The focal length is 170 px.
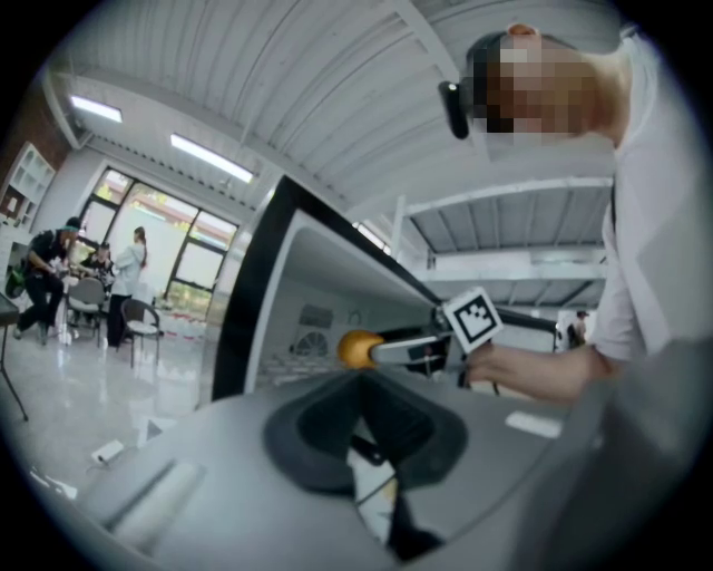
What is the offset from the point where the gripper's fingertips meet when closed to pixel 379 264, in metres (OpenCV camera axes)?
(0.018, -0.079, 0.092)

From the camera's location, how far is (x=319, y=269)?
0.24m

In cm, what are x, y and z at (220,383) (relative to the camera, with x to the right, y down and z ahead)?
(-9.0, 6.4, 8.2)

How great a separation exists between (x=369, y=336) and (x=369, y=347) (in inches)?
0.74

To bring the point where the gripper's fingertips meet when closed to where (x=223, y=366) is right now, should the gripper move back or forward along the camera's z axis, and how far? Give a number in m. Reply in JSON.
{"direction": "back", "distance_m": 0.025}

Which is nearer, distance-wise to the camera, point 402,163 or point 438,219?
point 438,219

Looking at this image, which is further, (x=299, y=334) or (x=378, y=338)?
(x=299, y=334)

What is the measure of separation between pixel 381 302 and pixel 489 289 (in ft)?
2.07

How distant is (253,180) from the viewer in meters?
2.16

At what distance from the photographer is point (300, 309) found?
345 millimetres

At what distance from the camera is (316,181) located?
6.751ft

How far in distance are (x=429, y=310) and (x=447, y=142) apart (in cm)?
180.2

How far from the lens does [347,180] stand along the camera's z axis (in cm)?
201.9

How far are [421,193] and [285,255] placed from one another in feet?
6.43

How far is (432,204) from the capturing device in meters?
0.84

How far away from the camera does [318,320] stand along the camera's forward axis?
37.8 centimetres

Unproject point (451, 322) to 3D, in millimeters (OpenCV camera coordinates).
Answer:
(123, 49, 201)

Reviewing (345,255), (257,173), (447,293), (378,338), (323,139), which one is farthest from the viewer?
(257,173)

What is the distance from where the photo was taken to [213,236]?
2597mm

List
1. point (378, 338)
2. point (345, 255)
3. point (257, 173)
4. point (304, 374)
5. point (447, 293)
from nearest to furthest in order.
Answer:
point (345, 255) → point (304, 374) → point (378, 338) → point (447, 293) → point (257, 173)

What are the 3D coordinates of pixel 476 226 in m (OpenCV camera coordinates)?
(0.749, -0.374, 0.905)

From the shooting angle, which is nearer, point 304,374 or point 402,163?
point 304,374

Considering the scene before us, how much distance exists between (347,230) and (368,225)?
15.212 feet

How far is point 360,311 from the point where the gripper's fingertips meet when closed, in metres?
0.37

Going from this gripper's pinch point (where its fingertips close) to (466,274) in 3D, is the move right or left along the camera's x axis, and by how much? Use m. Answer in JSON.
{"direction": "right", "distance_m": 0.437}

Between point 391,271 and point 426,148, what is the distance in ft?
6.20

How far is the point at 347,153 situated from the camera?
1.61 meters
